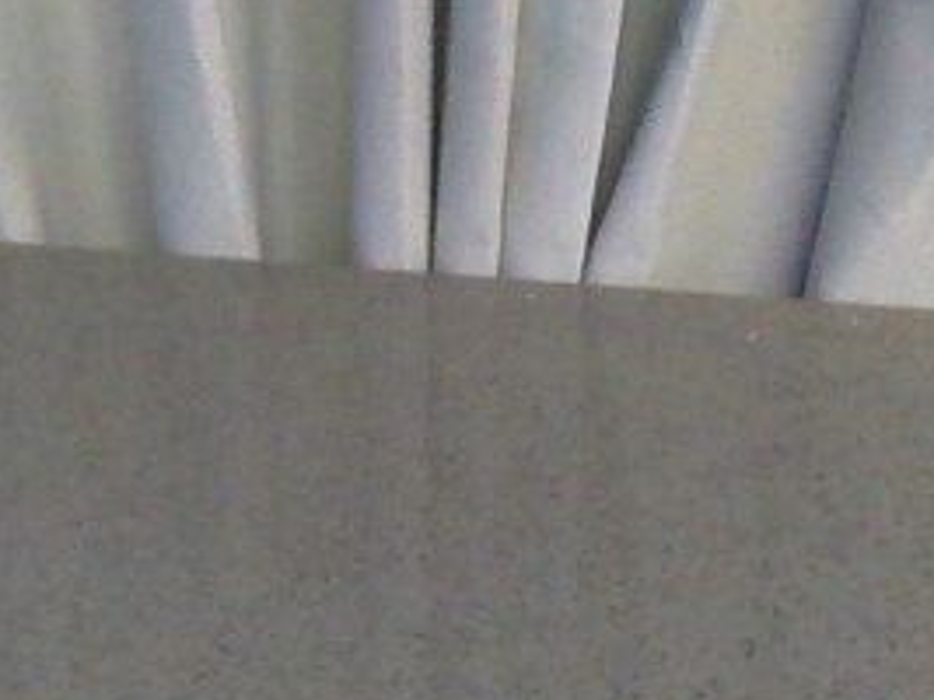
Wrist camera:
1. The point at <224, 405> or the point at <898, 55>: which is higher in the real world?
the point at <898, 55>
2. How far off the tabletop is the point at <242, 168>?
0.046 m
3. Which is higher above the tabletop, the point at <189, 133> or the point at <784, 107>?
the point at <784, 107>
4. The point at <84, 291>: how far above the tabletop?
0.000 m
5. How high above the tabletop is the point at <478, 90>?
0.098 m
